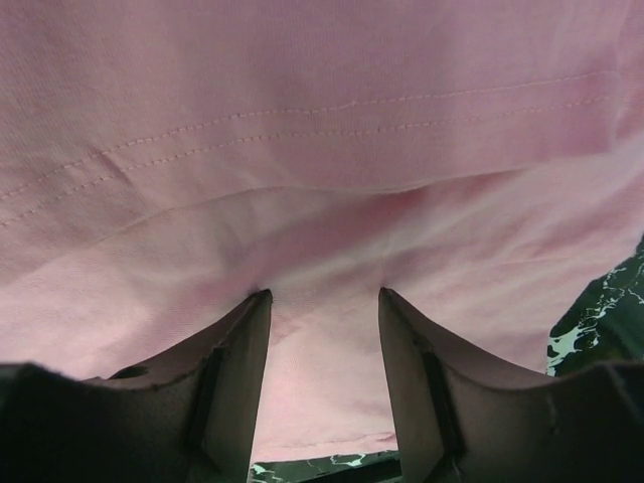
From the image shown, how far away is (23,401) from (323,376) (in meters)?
0.167

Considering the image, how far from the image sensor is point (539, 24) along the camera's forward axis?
97 mm

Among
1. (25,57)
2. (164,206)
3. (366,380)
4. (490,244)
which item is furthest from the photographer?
(366,380)

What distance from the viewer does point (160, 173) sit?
10.8 cm

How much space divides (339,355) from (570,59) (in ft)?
0.460

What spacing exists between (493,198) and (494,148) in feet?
0.088

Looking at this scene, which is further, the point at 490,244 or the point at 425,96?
the point at 490,244

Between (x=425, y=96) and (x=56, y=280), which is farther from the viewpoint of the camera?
(x=56, y=280)

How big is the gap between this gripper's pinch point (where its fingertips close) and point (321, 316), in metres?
0.016

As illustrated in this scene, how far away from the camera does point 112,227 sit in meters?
0.112

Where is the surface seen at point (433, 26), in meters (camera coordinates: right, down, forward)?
(0.025, -0.051, 0.090)

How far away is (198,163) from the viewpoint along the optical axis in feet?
0.352

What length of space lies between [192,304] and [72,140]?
0.226 ft

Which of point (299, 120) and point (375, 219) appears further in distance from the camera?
point (375, 219)

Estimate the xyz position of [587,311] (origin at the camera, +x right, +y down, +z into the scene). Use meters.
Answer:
(0.130, 0.033, 0.193)

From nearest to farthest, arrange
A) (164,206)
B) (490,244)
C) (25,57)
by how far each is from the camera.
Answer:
(25,57) → (164,206) → (490,244)

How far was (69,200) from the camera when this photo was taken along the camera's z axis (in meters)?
0.104

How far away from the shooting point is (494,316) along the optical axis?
18.1 centimetres

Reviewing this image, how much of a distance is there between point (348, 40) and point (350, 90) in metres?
0.011

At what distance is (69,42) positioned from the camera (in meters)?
0.083

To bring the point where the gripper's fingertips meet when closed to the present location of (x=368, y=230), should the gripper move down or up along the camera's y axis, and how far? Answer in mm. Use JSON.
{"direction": "up", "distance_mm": 24}

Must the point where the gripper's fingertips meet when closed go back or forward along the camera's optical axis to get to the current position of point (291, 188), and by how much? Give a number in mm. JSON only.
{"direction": "back", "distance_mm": 33}

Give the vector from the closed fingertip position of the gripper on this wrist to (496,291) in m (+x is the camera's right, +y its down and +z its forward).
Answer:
(0.075, 0.000, 0.019)

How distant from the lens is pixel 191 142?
0.104 meters

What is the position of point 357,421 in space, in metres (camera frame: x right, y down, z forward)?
(0.018, 0.102, 0.228)

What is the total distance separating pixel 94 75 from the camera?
0.292 feet
